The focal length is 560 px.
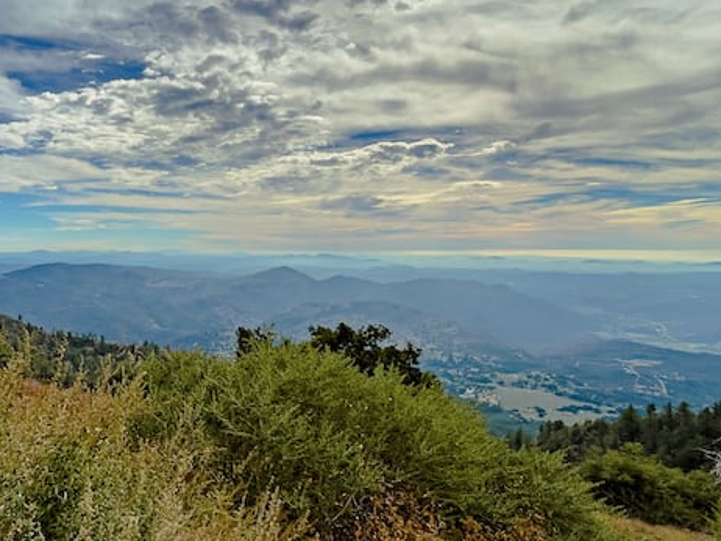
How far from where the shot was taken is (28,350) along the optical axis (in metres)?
3.58

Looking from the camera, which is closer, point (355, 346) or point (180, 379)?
point (180, 379)

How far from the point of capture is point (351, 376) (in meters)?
8.18

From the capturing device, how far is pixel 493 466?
8.46 metres

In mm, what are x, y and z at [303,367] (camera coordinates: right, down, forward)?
(-844, 1401, 7835)

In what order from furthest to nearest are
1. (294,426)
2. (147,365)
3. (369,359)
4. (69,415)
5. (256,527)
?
(369,359) → (147,365) → (294,426) → (256,527) → (69,415)

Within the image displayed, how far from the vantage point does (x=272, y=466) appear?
21.3ft

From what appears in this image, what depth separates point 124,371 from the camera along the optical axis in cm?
552

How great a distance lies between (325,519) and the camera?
6.21 meters

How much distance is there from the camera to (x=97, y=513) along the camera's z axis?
81.8 inches

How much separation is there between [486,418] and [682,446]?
37.6 m

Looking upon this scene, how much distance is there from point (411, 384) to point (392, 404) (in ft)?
9.94

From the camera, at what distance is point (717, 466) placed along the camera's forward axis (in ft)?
84.2

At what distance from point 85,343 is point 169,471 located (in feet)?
103

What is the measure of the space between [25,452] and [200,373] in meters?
5.45

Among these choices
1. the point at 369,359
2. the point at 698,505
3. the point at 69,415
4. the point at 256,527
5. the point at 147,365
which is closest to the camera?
the point at 69,415

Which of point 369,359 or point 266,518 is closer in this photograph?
point 266,518

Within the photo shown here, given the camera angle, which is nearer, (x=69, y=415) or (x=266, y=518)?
(x=69, y=415)

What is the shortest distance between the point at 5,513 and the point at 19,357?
153 centimetres

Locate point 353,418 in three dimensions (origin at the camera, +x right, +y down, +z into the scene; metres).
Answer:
(-0.14, 2.01, 7.49)

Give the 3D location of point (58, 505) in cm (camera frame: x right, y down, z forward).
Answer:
(-140, 111, 234)

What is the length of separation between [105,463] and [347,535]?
421cm

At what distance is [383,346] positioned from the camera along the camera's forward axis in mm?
13594
